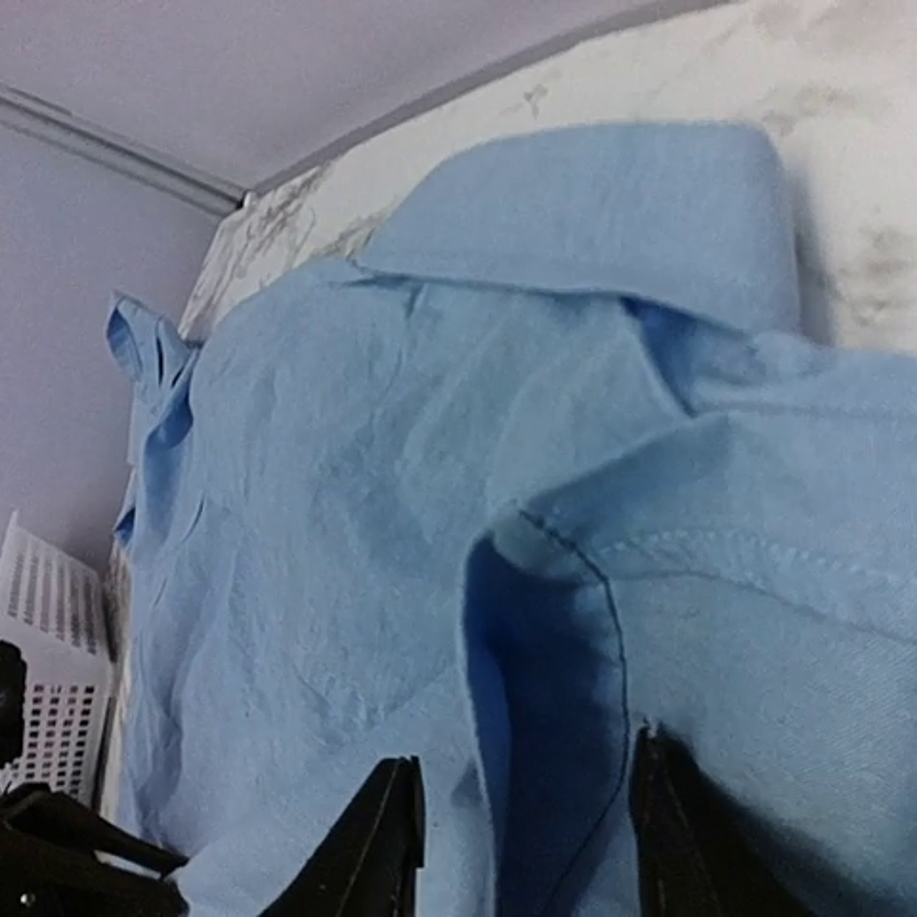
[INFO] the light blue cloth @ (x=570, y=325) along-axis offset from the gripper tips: 2 in
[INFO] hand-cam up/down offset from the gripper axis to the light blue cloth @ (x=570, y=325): up 2 in
